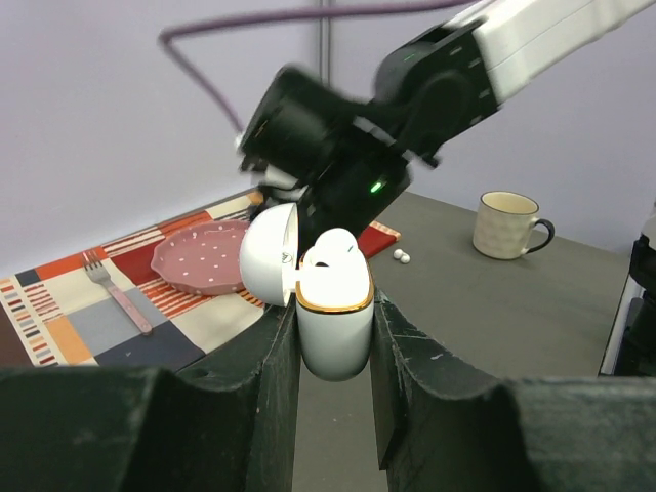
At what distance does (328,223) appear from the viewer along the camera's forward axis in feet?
1.00

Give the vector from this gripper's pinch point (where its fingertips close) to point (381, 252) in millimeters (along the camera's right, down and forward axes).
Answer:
(79, -9, 515)

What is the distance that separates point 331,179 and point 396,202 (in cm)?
56.6

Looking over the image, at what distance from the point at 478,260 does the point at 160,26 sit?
0.65 meters

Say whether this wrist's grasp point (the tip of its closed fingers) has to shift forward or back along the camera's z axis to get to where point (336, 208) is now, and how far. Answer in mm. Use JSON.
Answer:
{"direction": "forward", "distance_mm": 144}

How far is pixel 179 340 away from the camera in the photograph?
476mm

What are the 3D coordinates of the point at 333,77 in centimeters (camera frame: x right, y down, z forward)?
(0.1, -41.5, 97.7)

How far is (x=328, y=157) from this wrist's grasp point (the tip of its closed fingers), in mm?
140

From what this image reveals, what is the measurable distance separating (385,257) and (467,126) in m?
0.40

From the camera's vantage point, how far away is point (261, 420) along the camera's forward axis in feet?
0.22

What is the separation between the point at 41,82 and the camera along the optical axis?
56.0 centimetres

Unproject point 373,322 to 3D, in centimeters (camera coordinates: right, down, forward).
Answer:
(1.1, 2.2, 11.4)

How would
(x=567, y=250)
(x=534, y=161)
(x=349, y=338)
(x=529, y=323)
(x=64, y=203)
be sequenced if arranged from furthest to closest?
(x=534, y=161) > (x=567, y=250) > (x=64, y=203) > (x=529, y=323) > (x=349, y=338)

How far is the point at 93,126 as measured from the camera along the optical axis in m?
0.63

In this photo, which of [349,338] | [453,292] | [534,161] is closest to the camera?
[349,338]

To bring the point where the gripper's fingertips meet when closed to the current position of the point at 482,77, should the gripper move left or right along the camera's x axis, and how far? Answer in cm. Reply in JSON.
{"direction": "right", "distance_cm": 9.2}

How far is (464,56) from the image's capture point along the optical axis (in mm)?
241

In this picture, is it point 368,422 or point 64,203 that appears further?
point 64,203

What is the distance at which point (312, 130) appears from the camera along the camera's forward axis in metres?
0.26

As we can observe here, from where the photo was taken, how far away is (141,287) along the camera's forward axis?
1.847ft

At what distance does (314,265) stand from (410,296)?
462mm

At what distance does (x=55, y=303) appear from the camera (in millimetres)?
528

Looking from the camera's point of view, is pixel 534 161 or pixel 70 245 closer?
pixel 70 245

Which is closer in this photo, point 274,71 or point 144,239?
point 144,239

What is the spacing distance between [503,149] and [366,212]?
607mm

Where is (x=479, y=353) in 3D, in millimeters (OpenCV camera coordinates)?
(172, 126, 471)

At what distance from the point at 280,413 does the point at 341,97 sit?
0.22 m
